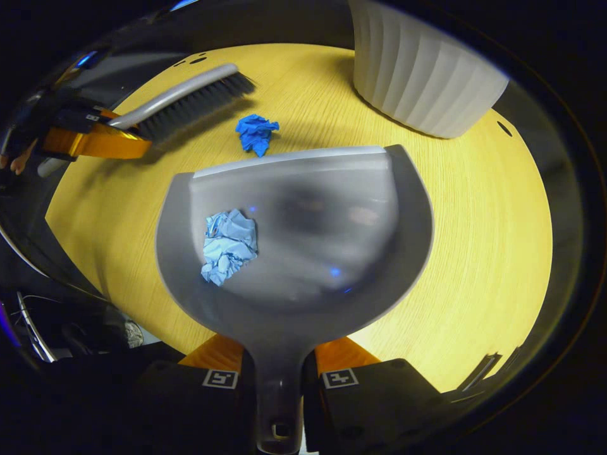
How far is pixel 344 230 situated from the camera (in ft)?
0.50

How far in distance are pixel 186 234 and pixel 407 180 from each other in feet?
0.61

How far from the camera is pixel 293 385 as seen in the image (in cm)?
6.8

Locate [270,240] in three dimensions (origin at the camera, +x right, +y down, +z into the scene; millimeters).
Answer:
(-25, 11, 154)

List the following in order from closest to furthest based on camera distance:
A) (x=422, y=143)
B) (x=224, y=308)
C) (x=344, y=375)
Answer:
(x=344, y=375) → (x=224, y=308) → (x=422, y=143)

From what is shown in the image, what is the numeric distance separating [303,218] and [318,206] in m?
0.02

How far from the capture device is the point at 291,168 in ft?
0.52

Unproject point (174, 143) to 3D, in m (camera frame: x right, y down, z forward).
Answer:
(-0.151, -0.119, 0.188)

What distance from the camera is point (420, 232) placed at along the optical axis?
4.71 inches

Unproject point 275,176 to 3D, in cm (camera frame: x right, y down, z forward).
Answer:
(-2.2, -4.8, 16.1)

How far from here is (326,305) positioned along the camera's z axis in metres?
0.14

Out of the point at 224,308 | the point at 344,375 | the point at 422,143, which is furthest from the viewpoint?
the point at 422,143

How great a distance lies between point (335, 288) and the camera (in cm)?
14.2

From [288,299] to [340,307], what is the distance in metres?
0.04

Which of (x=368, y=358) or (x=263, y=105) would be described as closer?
(x=368, y=358)

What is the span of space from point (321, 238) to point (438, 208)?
120 millimetres

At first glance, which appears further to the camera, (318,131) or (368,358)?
(318,131)

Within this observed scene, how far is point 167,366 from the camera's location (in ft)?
0.17

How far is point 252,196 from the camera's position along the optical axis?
0.16 metres

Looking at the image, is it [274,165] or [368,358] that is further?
[274,165]

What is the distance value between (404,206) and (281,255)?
104mm

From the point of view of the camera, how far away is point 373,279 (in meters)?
0.14

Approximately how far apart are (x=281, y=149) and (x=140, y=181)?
171 millimetres
